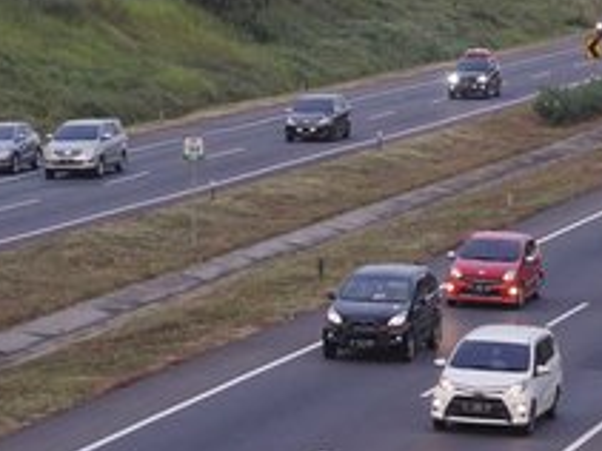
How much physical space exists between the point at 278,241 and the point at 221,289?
837 centimetres

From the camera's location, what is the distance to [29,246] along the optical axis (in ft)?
197

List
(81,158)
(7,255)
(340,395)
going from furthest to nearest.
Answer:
(81,158) → (7,255) → (340,395)

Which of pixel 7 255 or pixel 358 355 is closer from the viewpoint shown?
pixel 358 355

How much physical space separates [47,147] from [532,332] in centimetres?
3775

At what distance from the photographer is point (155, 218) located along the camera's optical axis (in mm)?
65641

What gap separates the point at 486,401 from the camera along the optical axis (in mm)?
39138

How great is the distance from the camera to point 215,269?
2351 inches

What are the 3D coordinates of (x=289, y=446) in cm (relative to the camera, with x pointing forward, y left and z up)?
(3812, 17, -324)

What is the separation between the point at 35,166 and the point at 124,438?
134ft

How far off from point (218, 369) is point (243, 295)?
926cm

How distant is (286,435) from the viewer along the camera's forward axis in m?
39.1

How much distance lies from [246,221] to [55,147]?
417 inches

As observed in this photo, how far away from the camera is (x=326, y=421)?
40.3 metres

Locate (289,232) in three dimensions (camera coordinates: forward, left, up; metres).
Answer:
(66.19, 0.29, -0.18)

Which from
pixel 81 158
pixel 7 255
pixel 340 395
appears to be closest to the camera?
pixel 340 395

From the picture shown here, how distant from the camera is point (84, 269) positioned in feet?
189

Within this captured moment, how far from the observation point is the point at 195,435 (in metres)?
39.2

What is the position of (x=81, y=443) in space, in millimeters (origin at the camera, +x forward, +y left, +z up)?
(38518, 3226, -3212)

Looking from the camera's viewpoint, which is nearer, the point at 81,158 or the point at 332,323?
the point at 332,323

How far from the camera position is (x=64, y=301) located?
53.8 meters

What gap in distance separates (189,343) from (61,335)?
11.0 feet
